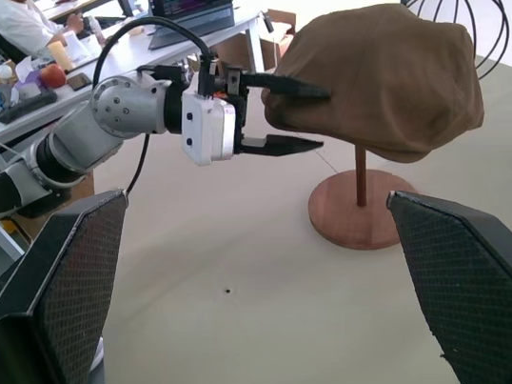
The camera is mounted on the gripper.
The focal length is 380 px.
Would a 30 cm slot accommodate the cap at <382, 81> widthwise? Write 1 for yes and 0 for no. 1
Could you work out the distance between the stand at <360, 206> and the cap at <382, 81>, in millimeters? roughly 207 mm
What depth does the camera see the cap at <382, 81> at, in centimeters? It's roughly 32.3 cm from the lens.
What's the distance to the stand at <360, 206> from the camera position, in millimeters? That's 484 mm.
